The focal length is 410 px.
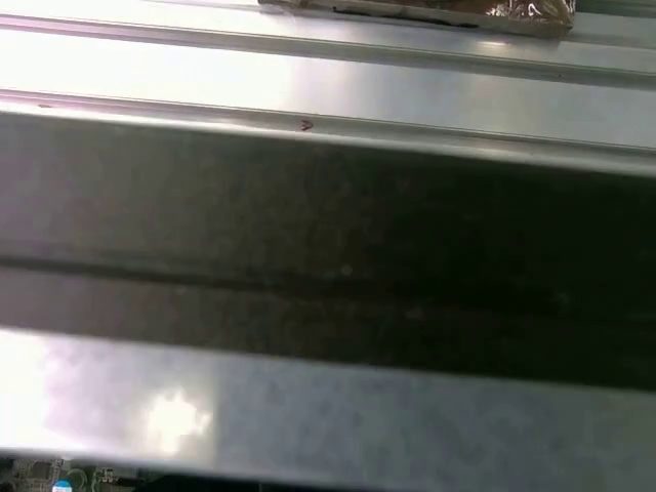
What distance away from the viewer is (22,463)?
0.164 m

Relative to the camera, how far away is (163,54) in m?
0.207

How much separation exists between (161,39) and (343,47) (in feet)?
0.309

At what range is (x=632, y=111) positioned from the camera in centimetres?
20.5

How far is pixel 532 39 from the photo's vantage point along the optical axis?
20.8cm

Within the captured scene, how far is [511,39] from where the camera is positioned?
208mm

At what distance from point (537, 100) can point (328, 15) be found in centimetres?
11.6

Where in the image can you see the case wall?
(328,246)

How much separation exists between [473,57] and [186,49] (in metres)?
0.147

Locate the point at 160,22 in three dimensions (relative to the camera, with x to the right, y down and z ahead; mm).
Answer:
(-85, -118, 208)

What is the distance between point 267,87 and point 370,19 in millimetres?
64

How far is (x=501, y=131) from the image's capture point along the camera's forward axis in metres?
0.204

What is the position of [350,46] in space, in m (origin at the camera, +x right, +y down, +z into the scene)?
(0.013, -0.105, 0.207)

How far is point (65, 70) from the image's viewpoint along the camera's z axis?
20.5 centimetres

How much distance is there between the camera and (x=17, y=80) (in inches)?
8.02
